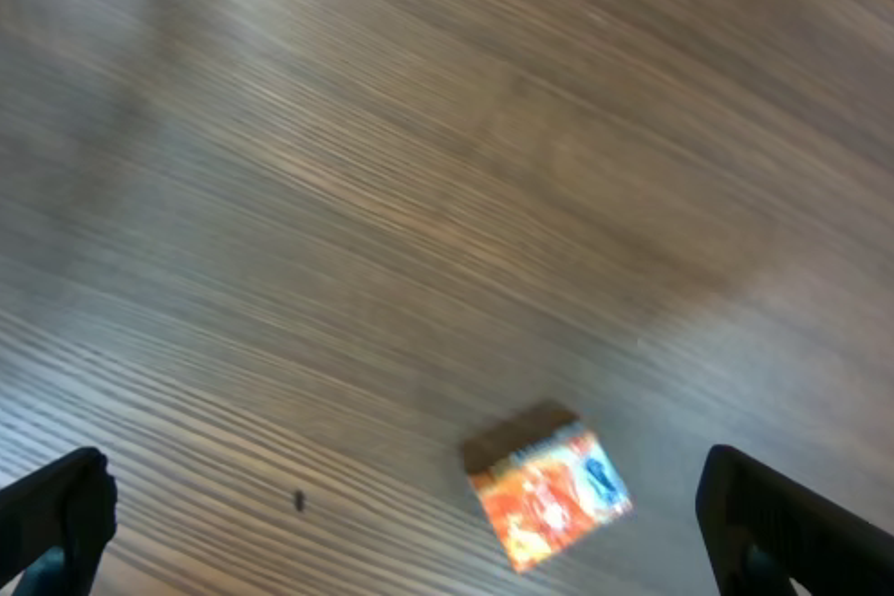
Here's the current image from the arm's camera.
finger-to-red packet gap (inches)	9.4
